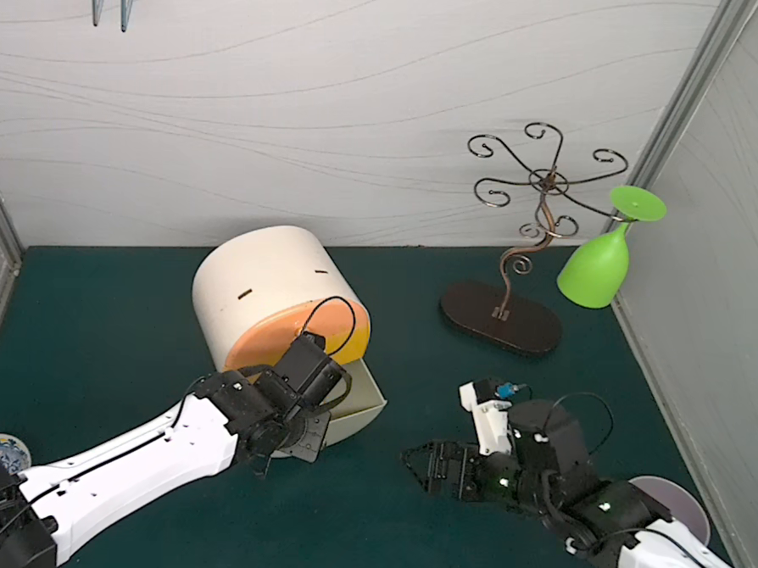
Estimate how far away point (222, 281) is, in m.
0.92
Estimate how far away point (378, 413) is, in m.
0.92
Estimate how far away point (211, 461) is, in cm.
55.5
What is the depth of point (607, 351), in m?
1.10
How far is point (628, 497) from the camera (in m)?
0.59
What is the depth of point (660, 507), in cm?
58.2
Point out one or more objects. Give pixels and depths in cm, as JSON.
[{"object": "green plastic goblet", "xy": [593, 277], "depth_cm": 88.8}, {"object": "brown metal cup stand", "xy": [504, 318], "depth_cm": 111.4}]
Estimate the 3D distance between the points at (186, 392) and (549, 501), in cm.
37.5
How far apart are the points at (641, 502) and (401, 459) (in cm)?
27.4
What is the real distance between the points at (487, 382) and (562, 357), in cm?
42.1
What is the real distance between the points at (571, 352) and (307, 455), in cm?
60.0
